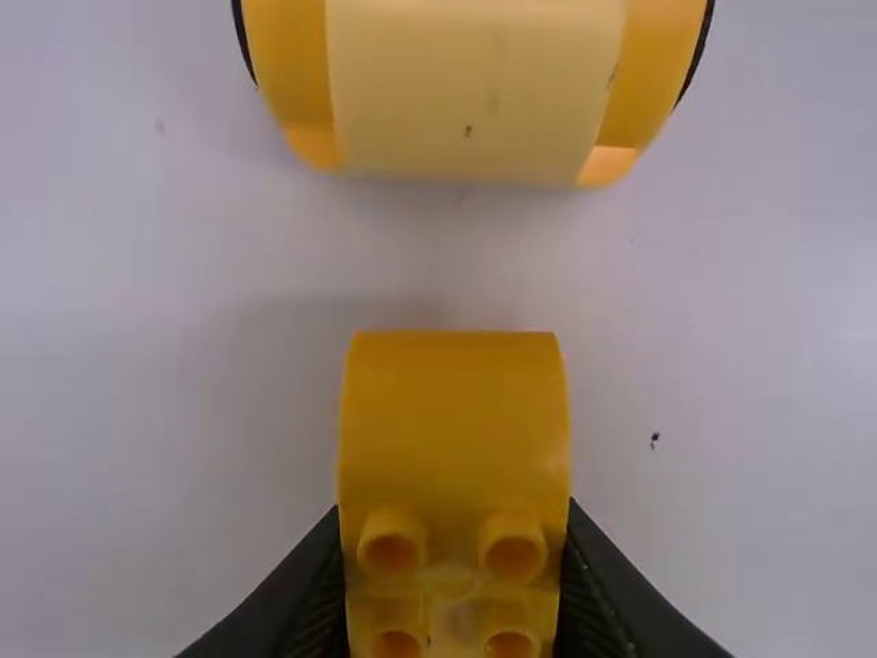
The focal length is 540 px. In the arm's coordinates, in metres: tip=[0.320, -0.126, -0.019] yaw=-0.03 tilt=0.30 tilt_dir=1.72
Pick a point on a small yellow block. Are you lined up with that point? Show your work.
Small yellow block: at (452, 425)
Going straight down, the gripper lands at: (453, 528)
Gap right in the picture ≈ 0.001 m
Gap up in the picture ≈ 0.024 m
Picture right, in the arm's axes = (cos(yaw), sin(yaw)) = (cos(-0.03), sin(-0.03)) = (1.000, -0.030)
Picture up, in the arm's axes = (-sin(yaw), cos(yaw)) = (0.030, 1.000)
Move = gap right * picture right + gap up * picture up = 0.001 * (1.000, -0.030) + 0.024 * (0.030, 1.000) = (0.002, 0.024) m
New position = tip + move = (0.320, -0.126) + (0.002, 0.024) = (0.322, -0.102) m
Distance to move = sqrt(0.002^2 + 0.024^2) = 0.024 m
Lined up (within 0.02 m)? 0.024 >= 0.02, so no
